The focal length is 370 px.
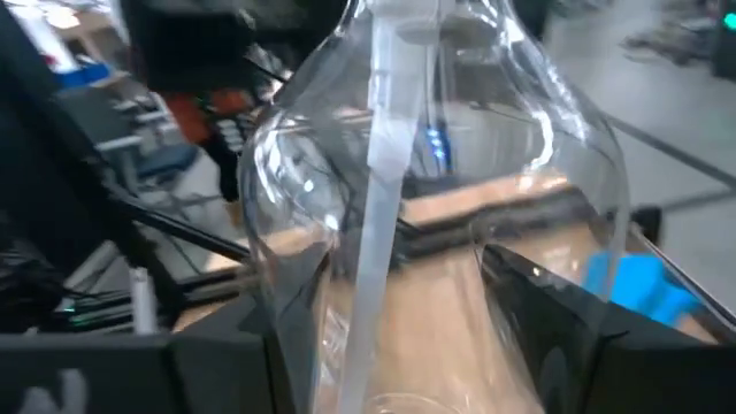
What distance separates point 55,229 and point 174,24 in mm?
3530

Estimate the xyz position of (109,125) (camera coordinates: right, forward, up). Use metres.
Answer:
(-2.046, 2.915, 0.631)

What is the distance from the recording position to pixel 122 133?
2.993m

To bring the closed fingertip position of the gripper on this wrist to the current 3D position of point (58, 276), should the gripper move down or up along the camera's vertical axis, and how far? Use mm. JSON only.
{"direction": "down", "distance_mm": 126}

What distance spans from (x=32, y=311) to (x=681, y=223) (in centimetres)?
241.1

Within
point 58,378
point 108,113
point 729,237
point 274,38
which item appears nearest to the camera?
point 58,378

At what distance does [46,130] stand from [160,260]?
10.19 inches

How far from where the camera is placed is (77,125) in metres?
0.549

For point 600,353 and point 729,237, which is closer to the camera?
point 600,353

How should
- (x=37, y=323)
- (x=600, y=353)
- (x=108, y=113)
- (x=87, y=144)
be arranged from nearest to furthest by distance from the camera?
(x=600, y=353)
(x=87, y=144)
(x=37, y=323)
(x=108, y=113)

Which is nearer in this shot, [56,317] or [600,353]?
[600,353]

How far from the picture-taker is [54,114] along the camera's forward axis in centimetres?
50.6

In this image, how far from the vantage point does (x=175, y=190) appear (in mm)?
3363

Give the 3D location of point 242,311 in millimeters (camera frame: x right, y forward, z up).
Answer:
(-22, 66, -19)

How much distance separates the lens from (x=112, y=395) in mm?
33

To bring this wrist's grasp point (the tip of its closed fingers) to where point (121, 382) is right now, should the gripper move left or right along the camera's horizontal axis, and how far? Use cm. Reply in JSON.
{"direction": "left", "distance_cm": 3.3}

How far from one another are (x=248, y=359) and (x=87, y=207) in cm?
64.6

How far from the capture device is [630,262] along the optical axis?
0.397 m

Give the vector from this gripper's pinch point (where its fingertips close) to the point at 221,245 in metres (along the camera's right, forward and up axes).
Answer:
(-0.257, 0.515, -0.050)

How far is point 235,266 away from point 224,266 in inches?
1.37

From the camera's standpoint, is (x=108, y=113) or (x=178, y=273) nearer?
(x=178, y=273)

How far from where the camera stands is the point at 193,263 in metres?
0.789

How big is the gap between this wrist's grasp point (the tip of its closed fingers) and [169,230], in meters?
0.593

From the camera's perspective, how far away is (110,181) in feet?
1.887

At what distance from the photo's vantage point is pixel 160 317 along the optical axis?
26.47 inches

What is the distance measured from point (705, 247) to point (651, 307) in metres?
1.754

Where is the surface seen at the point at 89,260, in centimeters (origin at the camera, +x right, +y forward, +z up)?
(-241.3, 317.9, -48.0)
